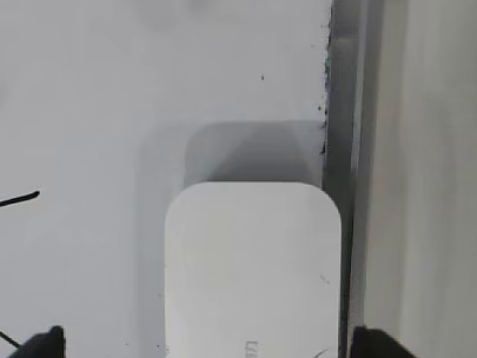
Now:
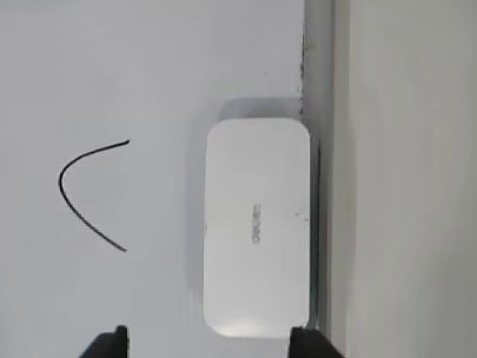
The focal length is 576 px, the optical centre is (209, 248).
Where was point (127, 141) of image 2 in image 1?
[36, 193]
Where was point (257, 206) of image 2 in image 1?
[251, 336]
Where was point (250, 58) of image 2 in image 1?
[236, 49]
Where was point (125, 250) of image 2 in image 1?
hidden
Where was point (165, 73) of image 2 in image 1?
[89, 74]
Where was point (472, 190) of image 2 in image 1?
out of view
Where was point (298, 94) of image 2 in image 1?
[320, 117]
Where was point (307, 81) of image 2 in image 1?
[334, 95]
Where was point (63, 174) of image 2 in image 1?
out of view
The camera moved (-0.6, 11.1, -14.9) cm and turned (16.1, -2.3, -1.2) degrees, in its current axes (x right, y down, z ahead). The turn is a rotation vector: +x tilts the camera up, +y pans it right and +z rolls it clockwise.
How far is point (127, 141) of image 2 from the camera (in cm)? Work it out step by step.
In image 1: (36, 193)
Lens distortion: small
Without the rotation = (36, 193) rotated by (-16.1, 2.3, 1.2) degrees = (59, 353)
Shift in y = 353 - 141 = 212 px
Pixels from centre = 353 - 248 = 105 px
Depth = (focal length × move down - pixels from centre × move ahead) / shift = (576 × 11.1 - 105 × (-14.9)) / 212 = (6393.6 - (-1564.5)) / 212 = 7958.1 / 212 = 37.5 cm
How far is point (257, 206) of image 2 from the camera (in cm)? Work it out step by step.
In image 1: (251, 336)
Lens distortion: small
Without the rotation = (251, 336) rotated by (-16.1, 2.3, 1.2) degrees = (275, 516)
Shift in y = 516 - 206 = 310 px
Pixels from centre = 516 - 248 = 268 px
Depth = (focal length × move down - pixels from centre × move ahead) / shift = (576 × 11.1 - 268 × (-14.9)) / 310 = (6393.6 - (-3993.2)) / 310 = 10386.8 / 310 = 33.5 cm
